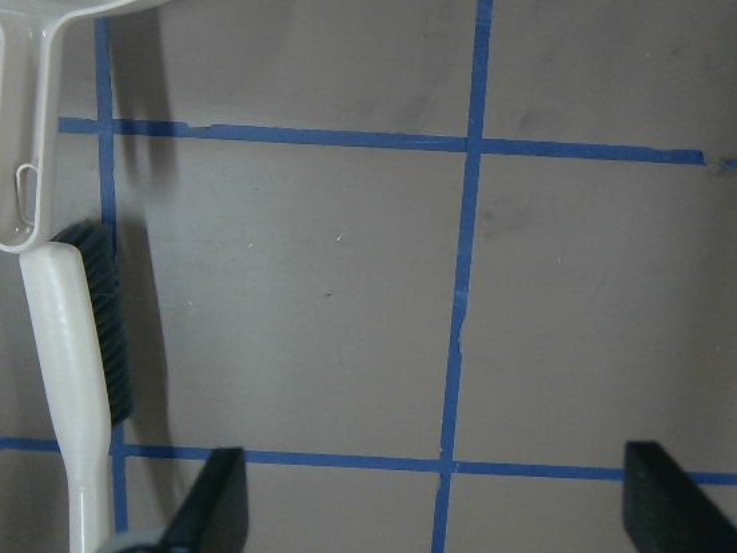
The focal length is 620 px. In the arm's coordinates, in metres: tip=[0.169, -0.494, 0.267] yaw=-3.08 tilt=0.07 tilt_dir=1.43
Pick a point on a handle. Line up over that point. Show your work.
Handle: at (18, 222)
Going straight down, the gripper lands at: (411, 255)
Gap right in the picture ≈ -0.222 m
Gap up in the picture ≈ 0.039 m
Picture right, in the arm's axes = (cos(yaw), sin(yaw)) = (cos(-3.08), sin(-3.08)) = (-0.998, -0.062)
Picture up, in the arm's axes = (-sin(yaw), cos(yaw)) = (0.062, -0.998)
Move = gap right * picture right + gap up * picture up = -0.222 * (-0.998, -0.062) + 0.039 * (0.062, -0.998) = (0.224, -0.025) m
Target = tip + move = (0.169, -0.494) + (0.224, -0.025) = (0.393, -0.519) m
Length of the move = sqrt(0.224^2 + (-0.025)^2) = 0.225 m
Already lined up (within 0.02 m)? 0.225 >= 0.02, so no
